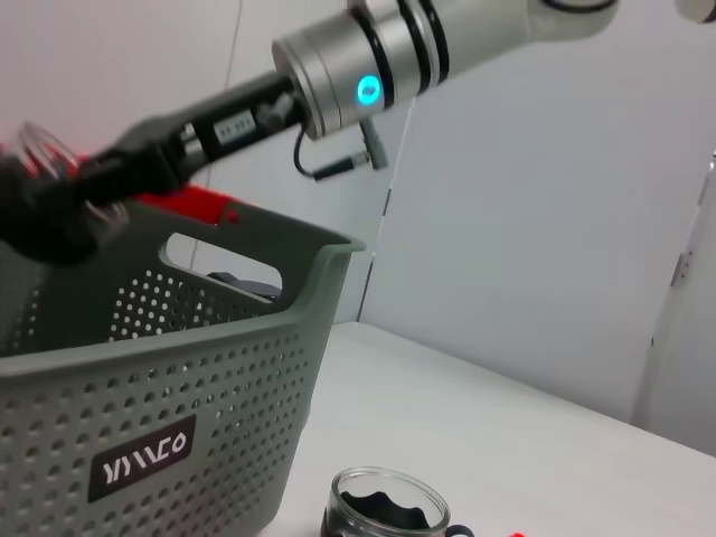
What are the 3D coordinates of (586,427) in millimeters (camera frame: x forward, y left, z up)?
(807, -277, -183)

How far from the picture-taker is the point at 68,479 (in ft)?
0.85

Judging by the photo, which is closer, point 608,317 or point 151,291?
point 151,291

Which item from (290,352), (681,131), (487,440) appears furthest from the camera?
(681,131)

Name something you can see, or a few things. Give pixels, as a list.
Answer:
- clear glass teacup [45, 152]

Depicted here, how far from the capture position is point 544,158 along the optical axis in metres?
0.91

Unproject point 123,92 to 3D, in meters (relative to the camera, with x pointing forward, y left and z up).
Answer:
(0.554, 0.183, 0.146)

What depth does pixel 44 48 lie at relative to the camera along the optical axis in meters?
0.49

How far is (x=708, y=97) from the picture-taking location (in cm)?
83.0

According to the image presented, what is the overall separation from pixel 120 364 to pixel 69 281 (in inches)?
11.74

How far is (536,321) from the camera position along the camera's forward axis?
928mm

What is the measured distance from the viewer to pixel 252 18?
0.66 m

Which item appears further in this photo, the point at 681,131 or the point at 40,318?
the point at 681,131

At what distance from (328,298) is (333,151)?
1.556 feet

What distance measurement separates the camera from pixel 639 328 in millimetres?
877

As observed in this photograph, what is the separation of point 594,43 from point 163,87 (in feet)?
1.87

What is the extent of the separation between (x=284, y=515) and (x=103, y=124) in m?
0.33

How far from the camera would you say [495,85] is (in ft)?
3.06
